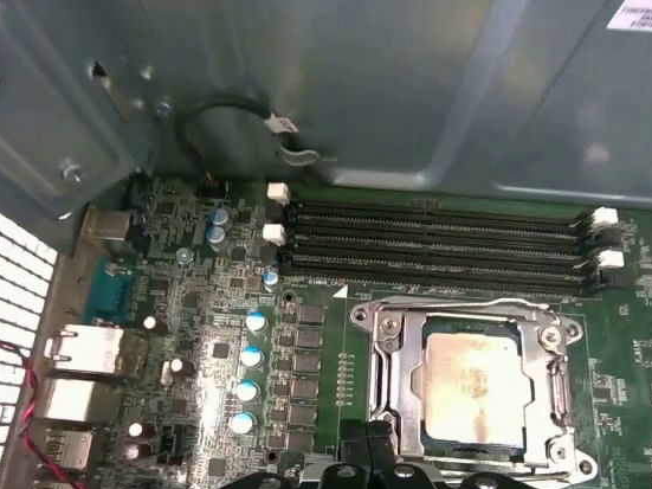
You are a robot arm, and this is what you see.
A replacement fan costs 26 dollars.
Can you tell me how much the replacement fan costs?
The replacement fan costs 26 dollars.
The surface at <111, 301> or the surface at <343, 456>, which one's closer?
The surface at <343, 456>
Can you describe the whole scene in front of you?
I'm looking down into an open metal computer case with a green circuit board inside. A processor sits in a metal frame towards the right, with long black slots above it and metal ports along the left side. Part of a dark gripper shows at the bottom edge.
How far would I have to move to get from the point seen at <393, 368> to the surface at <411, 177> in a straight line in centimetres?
9.1cm
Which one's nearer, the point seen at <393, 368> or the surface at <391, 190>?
The point seen at <393, 368>
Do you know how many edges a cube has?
A cube has twelve edges.
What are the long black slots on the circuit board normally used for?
They are normally used to hold a computer's memory modules.
